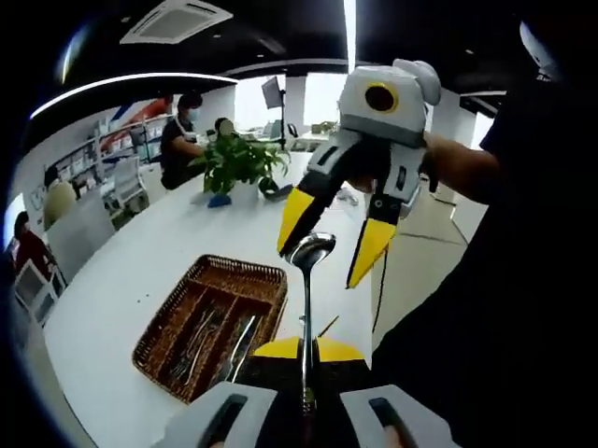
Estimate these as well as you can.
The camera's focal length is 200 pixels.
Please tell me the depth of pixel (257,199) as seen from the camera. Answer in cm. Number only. 87
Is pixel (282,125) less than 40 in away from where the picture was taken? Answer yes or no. No.
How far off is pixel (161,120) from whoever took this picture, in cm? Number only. 329
